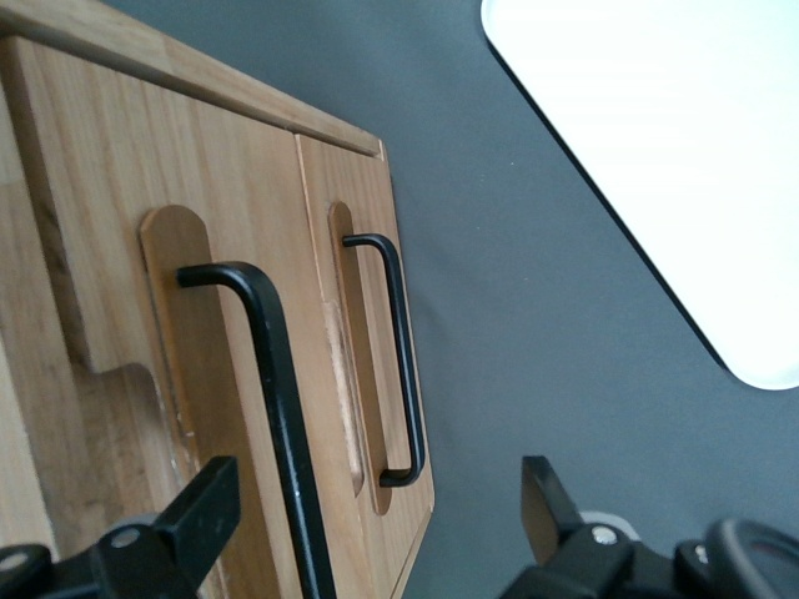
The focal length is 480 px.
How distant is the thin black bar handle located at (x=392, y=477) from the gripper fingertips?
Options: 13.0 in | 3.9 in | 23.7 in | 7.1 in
7.1 in

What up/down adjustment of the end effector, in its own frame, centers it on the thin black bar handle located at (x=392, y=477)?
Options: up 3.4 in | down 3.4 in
down 3.4 in

